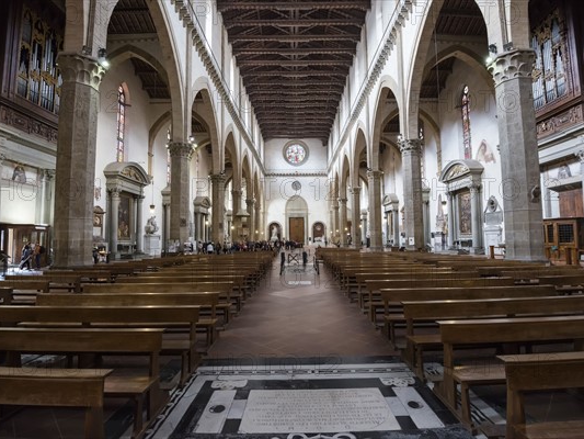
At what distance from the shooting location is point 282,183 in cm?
3938

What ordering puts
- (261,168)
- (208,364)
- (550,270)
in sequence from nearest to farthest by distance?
(208,364)
(550,270)
(261,168)

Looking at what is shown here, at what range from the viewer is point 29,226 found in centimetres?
1187

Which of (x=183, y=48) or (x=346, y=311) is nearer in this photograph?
(x=346, y=311)

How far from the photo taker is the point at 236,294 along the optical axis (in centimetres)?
572

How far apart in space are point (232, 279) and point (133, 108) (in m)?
16.9

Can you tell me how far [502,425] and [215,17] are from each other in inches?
808

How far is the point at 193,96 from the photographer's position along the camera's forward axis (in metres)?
14.3

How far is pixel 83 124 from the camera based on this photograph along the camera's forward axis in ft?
23.6

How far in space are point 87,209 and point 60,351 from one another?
5864 mm

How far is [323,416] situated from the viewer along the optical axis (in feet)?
7.37

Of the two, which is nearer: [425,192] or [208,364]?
[208,364]

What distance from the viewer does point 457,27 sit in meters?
14.6

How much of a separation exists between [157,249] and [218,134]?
714 centimetres

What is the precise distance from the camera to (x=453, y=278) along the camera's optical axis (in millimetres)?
4696

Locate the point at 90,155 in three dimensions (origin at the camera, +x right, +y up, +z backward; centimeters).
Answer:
(-426, 135, -735)

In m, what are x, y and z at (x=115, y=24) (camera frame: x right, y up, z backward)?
(-7.39, 8.16, -14.58)

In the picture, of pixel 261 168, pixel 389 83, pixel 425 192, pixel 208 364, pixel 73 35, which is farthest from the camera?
pixel 261 168

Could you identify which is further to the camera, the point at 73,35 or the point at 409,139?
the point at 409,139

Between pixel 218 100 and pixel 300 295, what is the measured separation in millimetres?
14674

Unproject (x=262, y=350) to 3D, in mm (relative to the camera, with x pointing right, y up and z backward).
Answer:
(-308, -1372, -3607)

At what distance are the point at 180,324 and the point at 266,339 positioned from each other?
1.21 m

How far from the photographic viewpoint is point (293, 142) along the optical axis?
3944 centimetres
